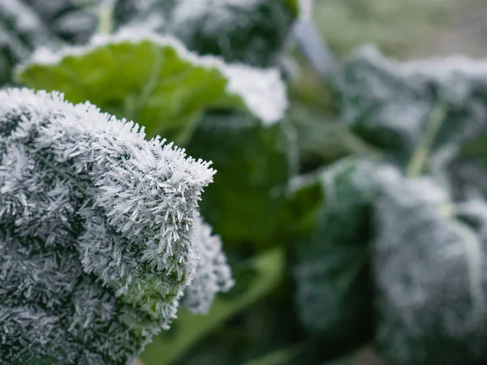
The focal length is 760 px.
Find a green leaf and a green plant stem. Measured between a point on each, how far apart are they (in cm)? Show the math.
Green leaf: pixel (153, 83), depth: about 29.4 cm
Green plant stem: pixel (427, 140), depth: about 41.5 cm
Offset in the image plane: about 13.6 cm
Depth offset = 41.5 - 29.4 = 12.1 cm
Straight-line distance = sqrt(offset in the image plane^2 + depth offset^2) = sqrt(13.6^2 + 12.1^2) = 18.2 cm
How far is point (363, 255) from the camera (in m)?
0.39
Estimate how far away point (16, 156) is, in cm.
23.0
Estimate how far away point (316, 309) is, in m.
0.38
